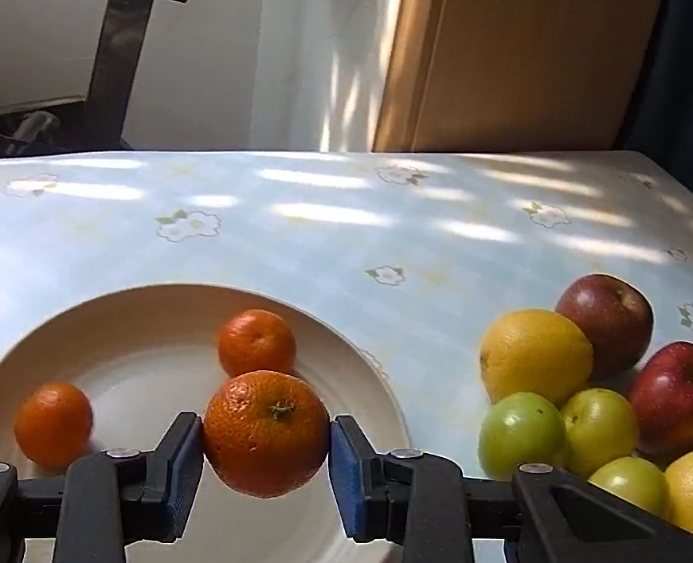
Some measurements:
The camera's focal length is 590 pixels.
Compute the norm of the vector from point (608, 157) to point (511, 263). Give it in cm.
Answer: Approximately 32.9 centimeters.
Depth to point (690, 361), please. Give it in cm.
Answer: Approximately 29.6 centimeters.
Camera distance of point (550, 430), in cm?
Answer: Approximately 26.1 centimeters.
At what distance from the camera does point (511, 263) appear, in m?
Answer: Approximately 0.436 meters.
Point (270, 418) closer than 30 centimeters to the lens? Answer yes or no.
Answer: Yes.
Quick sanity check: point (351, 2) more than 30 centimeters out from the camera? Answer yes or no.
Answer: Yes.
